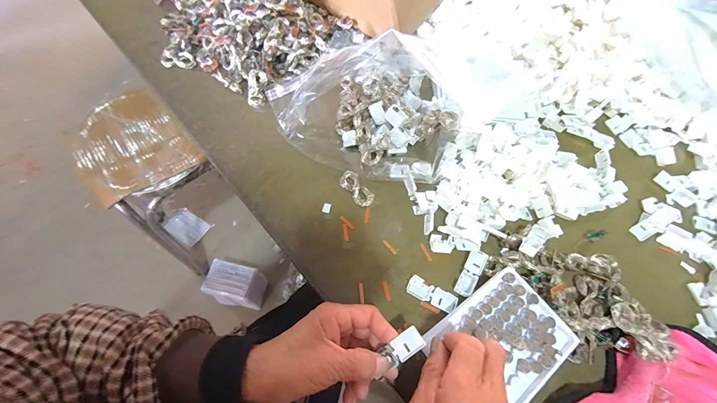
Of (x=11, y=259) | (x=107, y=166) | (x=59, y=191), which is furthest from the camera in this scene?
(x=59, y=191)

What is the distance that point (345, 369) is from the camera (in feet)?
0.822

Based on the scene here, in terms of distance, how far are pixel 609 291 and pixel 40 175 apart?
1611mm

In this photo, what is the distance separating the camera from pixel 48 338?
0.254m

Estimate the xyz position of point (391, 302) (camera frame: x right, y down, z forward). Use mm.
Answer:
(36, 110, 335)

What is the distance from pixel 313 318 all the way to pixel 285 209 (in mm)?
148

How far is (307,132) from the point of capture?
0.384 m

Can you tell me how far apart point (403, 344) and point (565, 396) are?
177 mm

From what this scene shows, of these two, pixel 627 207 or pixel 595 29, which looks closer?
pixel 627 207

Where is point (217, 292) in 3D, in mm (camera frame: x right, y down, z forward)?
(-382, 245, 834)

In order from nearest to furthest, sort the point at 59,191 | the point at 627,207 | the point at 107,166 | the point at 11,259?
the point at 627,207 < the point at 107,166 < the point at 11,259 < the point at 59,191

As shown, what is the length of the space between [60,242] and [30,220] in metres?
0.138

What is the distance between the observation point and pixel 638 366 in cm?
30.8

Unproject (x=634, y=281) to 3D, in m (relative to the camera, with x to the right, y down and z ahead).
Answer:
(0.332, 0.096, 0.371)

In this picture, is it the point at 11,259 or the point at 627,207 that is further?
the point at 11,259

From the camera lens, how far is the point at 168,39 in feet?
1.570

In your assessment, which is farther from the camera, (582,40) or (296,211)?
(582,40)

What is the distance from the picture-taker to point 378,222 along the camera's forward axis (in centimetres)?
38.0

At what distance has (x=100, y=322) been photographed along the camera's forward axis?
266mm

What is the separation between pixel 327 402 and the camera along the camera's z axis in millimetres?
463

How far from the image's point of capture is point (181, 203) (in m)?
1.106

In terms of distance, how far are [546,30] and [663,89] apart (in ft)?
0.676

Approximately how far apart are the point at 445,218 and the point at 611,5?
48.4cm
